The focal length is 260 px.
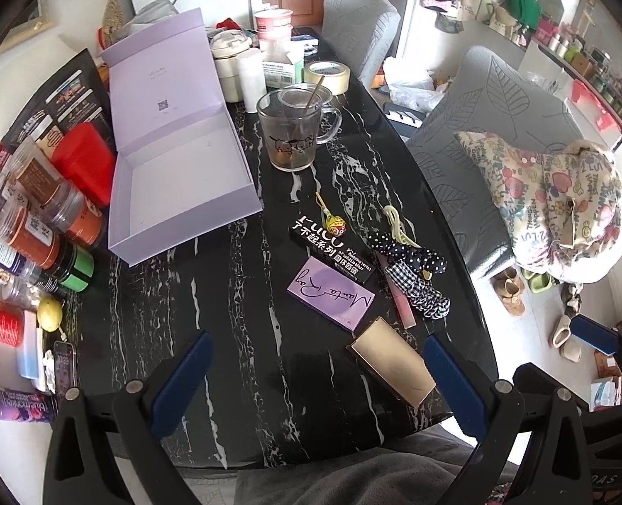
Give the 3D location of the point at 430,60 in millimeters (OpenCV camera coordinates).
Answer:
(988, -1620, 1501)

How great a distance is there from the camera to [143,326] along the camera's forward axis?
28.0 centimetres

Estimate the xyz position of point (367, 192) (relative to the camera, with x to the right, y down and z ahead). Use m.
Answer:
(0.084, -0.090, 0.367)

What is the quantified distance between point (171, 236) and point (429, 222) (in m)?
0.365

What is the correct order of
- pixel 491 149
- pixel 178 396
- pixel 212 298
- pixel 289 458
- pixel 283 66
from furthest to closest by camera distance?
pixel 283 66
pixel 491 149
pixel 212 298
pixel 289 458
pixel 178 396

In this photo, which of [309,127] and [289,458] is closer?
[289,458]

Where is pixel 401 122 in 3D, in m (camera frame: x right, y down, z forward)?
(0.563, -0.818, 1.375)

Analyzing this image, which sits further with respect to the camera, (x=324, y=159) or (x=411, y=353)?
(x=324, y=159)

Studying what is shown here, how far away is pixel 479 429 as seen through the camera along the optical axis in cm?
5.1

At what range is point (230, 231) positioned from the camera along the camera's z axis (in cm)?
33.9

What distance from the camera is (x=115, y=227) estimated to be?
294 mm

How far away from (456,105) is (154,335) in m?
0.712

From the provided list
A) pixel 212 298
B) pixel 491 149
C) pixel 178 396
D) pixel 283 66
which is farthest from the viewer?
pixel 283 66

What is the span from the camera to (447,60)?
147.6 centimetres

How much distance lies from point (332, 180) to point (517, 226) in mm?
306

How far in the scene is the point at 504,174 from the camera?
305mm

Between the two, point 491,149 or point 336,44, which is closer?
point 491,149

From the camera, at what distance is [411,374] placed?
0.739 feet

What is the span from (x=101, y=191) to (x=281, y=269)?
0.364 meters

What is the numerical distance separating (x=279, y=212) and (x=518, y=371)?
1.067ft

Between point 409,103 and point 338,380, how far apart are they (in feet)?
6.153

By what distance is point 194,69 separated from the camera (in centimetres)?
35.3

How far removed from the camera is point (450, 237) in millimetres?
338
